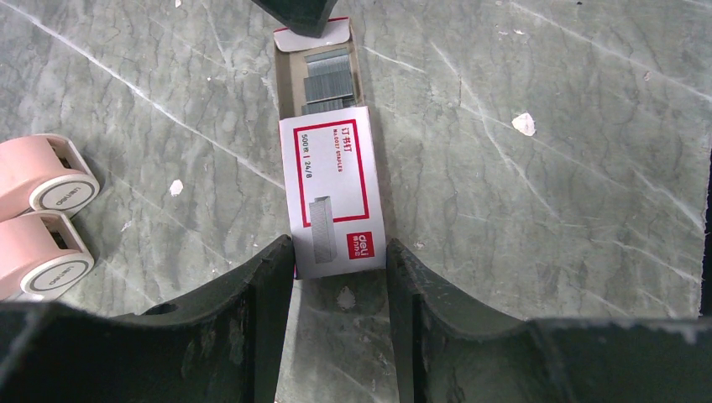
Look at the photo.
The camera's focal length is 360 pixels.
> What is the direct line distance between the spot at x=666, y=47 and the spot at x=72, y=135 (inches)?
11.0
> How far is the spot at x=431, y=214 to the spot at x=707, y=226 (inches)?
4.2
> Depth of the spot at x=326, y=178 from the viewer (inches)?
5.9
